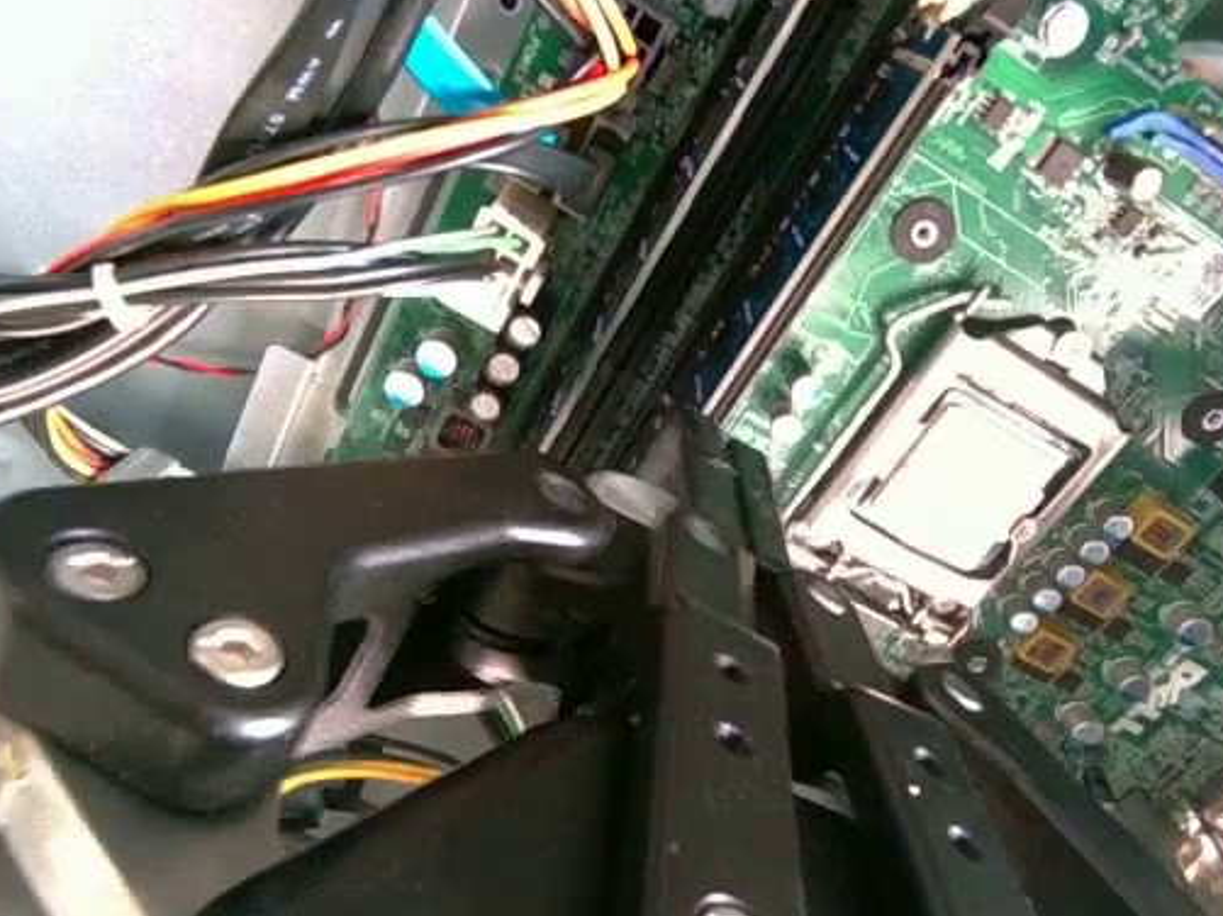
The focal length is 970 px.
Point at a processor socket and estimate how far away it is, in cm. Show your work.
Pixel: (973, 454)
Opposite edges: (861, 573), (1058, 364)
Apparent span = √((1058 - 861)² + (573 - 364)²) = 287 px
True span ≈ 5.9 cm
Distance from the camera = focal length × true span / apparent span = 970 × 5.9 / 287 = 19.9 cm
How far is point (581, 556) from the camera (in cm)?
11.6
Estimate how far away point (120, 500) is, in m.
0.08
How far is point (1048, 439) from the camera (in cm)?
19.6
